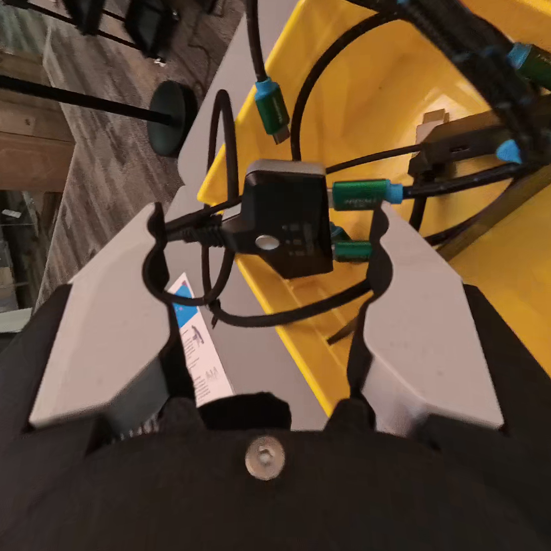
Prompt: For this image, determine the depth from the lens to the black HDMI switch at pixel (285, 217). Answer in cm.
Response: The black HDMI switch at pixel (285, 217) sits about 17.0cm away.

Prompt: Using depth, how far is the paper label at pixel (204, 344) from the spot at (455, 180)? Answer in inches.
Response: Looks like 16.1in.

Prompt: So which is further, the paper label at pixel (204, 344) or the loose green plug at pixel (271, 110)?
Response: I think the paper label.

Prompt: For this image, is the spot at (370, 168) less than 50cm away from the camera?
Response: Yes

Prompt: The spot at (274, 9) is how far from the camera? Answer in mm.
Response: It's roughly 291mm from the lens.

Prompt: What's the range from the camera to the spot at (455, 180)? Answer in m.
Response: Around 0.136m.

